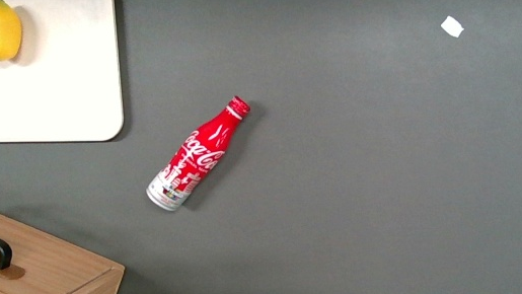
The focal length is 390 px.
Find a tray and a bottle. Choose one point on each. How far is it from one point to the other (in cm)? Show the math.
Tray: at (56, 93), depth ≈ 57.2 cm
Bottle: at (201, 152), depth ≈ 51.9 cm
Gap in the image plane ≈ 24.8 cm
Depth gap = 57.2 − 51.9 = 5.3 cm
Total distance = √(gap in the image plane² + depth gap²) = √(24.8² + 5.3²) = 25.4 cm
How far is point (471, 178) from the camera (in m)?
0.561
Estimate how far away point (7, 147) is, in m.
0.588
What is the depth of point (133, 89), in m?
0.567
